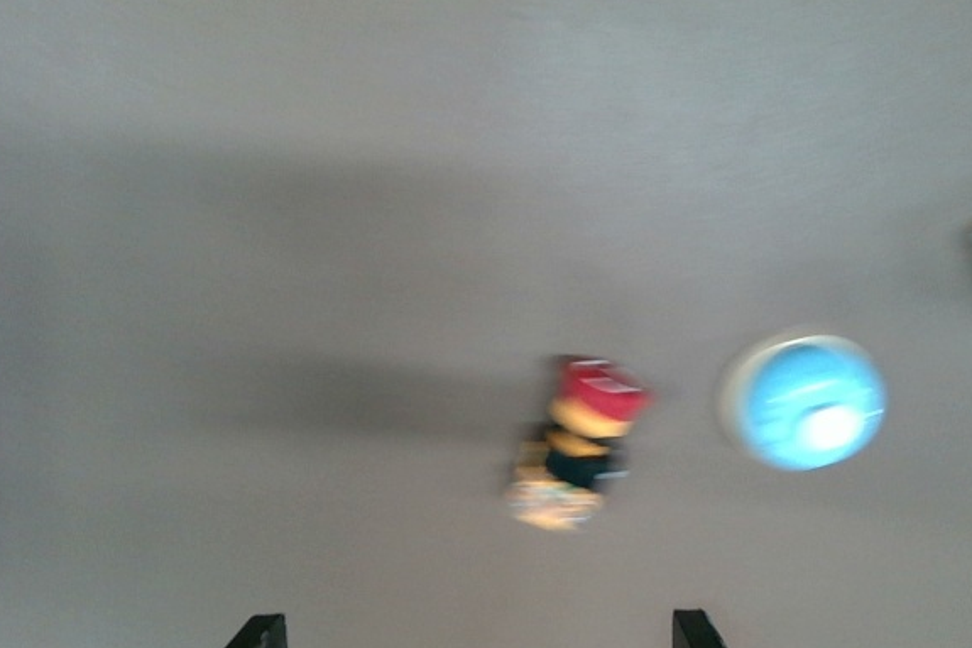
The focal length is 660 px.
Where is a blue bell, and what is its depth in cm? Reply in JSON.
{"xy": [805, 400], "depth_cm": 28.2}
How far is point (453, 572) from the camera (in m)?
0.345
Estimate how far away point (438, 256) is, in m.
0.290
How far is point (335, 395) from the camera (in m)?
0.311
